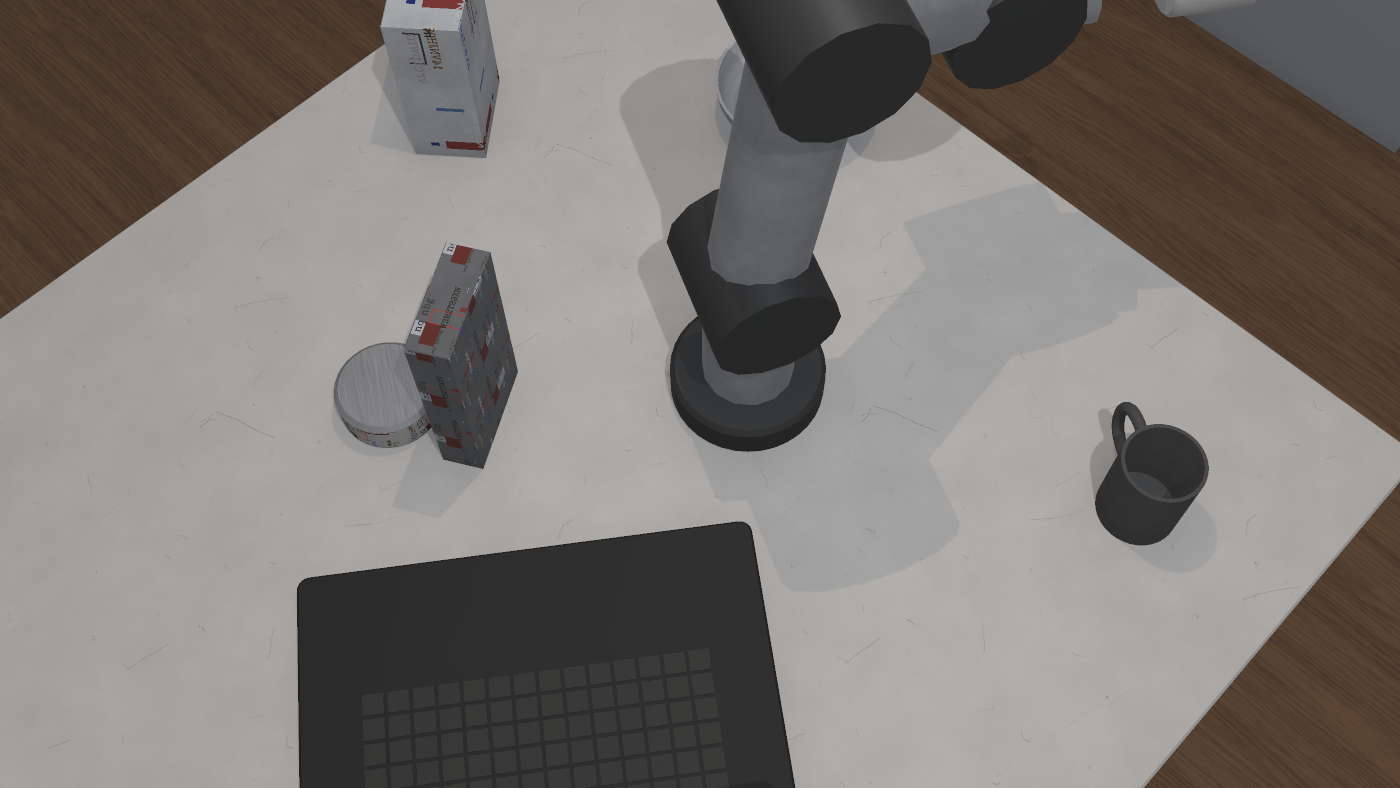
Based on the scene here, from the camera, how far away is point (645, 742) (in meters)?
1.098

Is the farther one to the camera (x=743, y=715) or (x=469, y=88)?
(x=469, y=88)

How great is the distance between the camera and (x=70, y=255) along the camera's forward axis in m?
2.415

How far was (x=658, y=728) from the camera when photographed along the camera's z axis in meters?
1.103

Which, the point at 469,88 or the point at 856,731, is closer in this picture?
the point at 856,731

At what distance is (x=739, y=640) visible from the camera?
1135mm

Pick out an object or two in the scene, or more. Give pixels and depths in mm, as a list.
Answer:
- box (443,73): 1261 mm
- laptop (545,669): 1125 mm

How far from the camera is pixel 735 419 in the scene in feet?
3.930

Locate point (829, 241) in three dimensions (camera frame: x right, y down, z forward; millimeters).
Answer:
(115, -136, 1320)

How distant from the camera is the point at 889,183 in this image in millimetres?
1349

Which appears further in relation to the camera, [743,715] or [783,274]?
[743,715]

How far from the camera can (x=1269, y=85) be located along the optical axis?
8.437ft

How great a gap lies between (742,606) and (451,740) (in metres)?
0.241

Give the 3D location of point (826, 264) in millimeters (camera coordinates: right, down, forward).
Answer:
(112, -114, 1309)

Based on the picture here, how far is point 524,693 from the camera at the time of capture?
111.5 centimetres

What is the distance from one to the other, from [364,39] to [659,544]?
1.729 m

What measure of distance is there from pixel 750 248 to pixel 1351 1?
1.759 m

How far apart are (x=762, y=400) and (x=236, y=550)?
43.8cm
